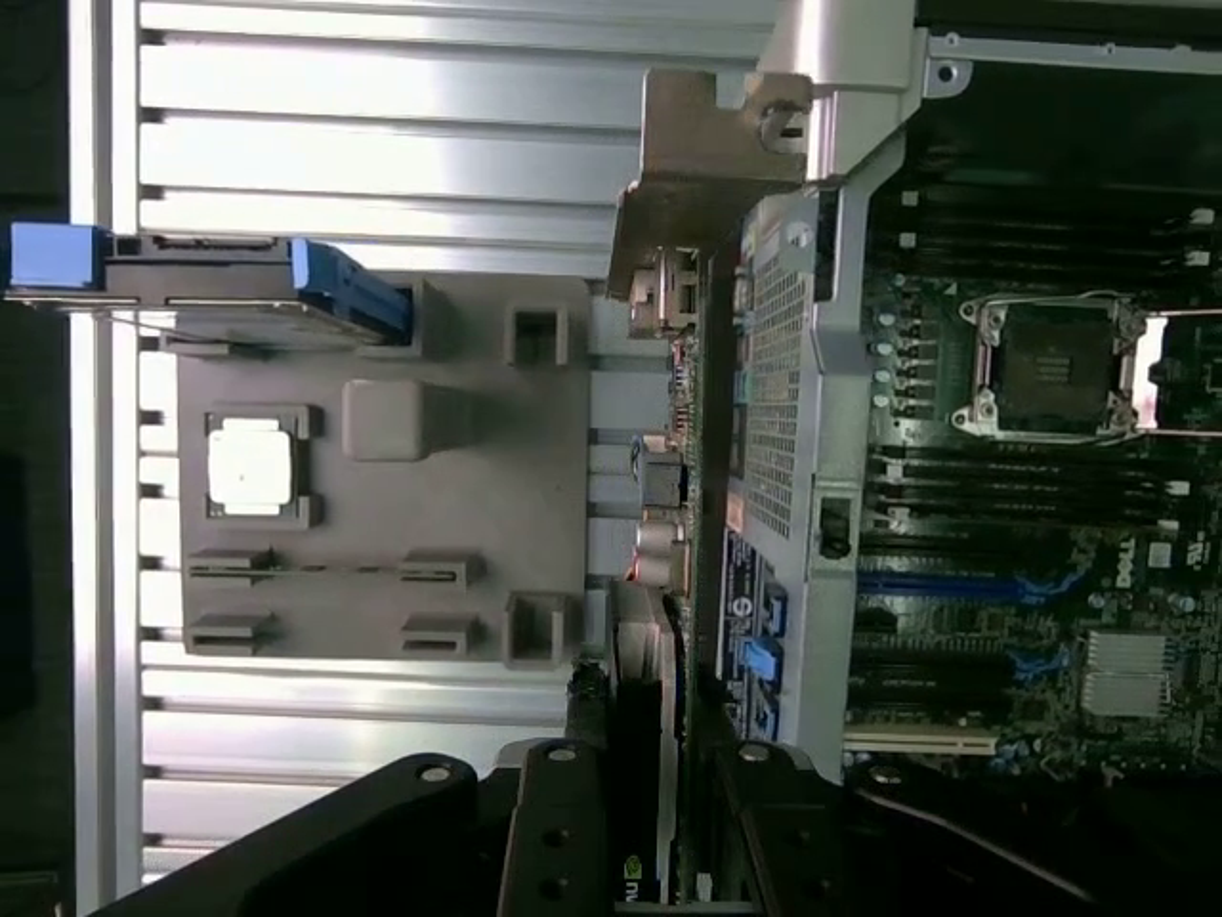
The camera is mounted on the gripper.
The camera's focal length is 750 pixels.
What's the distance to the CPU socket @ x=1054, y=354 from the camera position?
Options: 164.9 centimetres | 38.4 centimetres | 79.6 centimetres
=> 38.4 centimetres
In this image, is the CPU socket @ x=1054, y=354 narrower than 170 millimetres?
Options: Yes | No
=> Yes
